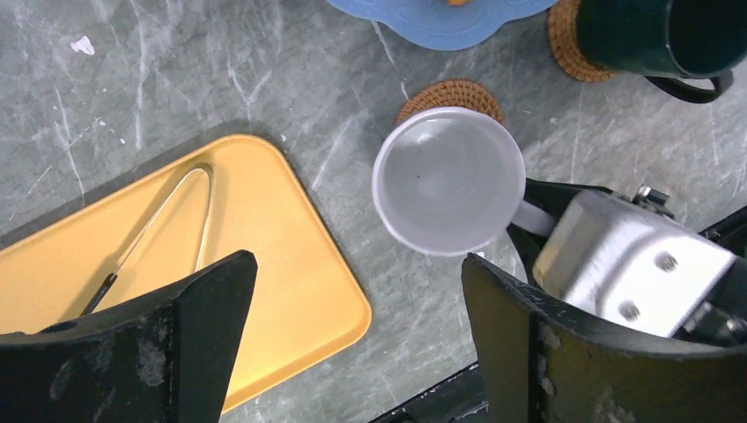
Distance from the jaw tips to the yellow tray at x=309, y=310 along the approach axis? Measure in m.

Looks like 0.072 metres.

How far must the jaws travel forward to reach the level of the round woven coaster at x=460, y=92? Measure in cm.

18.9 centimetres from the fingertips.

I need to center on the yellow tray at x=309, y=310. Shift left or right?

Left, judging by the image.

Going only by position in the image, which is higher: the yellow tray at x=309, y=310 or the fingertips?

The fingertips are higher in the image.

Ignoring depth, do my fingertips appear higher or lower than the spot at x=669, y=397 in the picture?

The fingertips are higher in the picture.

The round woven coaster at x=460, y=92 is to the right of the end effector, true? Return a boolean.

True

